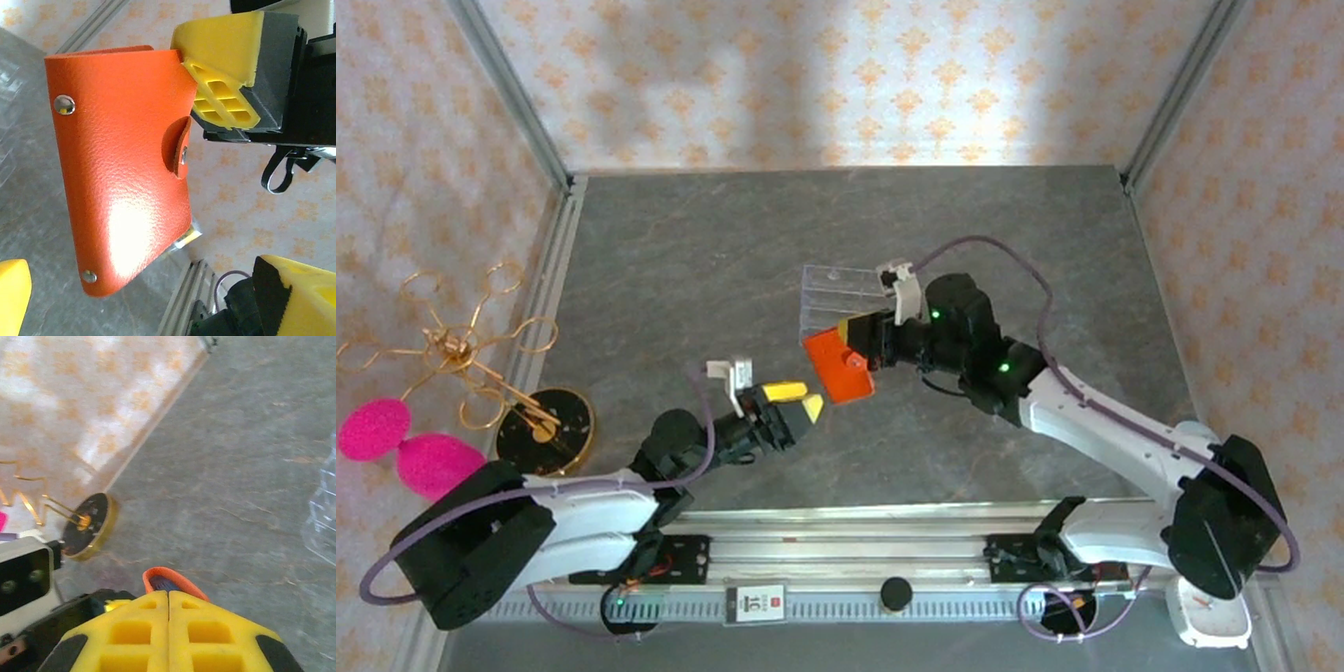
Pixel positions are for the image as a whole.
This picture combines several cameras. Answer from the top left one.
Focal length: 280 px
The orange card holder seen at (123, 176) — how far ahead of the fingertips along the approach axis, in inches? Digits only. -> 1.2
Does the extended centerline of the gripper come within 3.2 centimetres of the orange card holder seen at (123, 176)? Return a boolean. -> True
